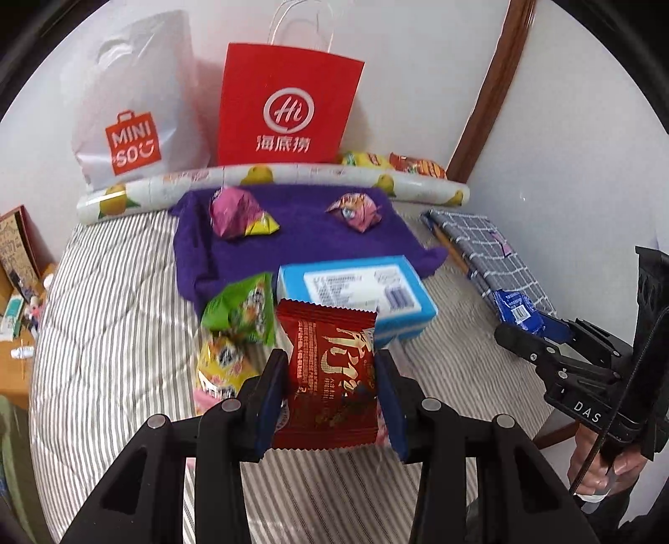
Query: Is the yellow packet located at (222, 364) more distant from the camera than 300 millimetres?
A. Yes
B. No
Result: B
Query: Give the depth of the red snack packet located at (330, 368) relative to the camera.
A. 110 millimetres
B. 479 millimetres
C. 229 millimetres
D. 1001 millimetres
Result: A
Query: Now determine: point (158, 303) or the red paper bag located at (289, 109), which is farther from the camera?
A. the red paper bag located at (289, 109)
B. point (158, 303)
Result: A
Query: Point (527, 228) — depth?
A. 1123 millimetres
B. 551 millimetres
C. 270 millimetres
Result: B
Query: Which one is farther, camera-wise: the blue tissue pack located at (356, 293) or the lemon-print roll located at (272, 178)?
A. the lemon-print roll
B. the blue tissue pack
Result: A
Query: How far off is the purple towel located at (301, 238) from whoever took this picture?
A. 371 millimetres
B. 207 millimetres
Result: A
Query: Based on this photo, what's the distance between the blue tissue pack located at (356, 293) and the blue packet located at (519, 311)?
A. 645 millimetres
B. 152 millimetres
C. 246 millimetres
D. 398 millimetres
Result: B
Query: Estimate the distance from the camera to the green packet located at (241, 309).
A. 331 millimetres
B. 93 millimetres
C. 217 millimetres
D. 142 millimetres
Result: C
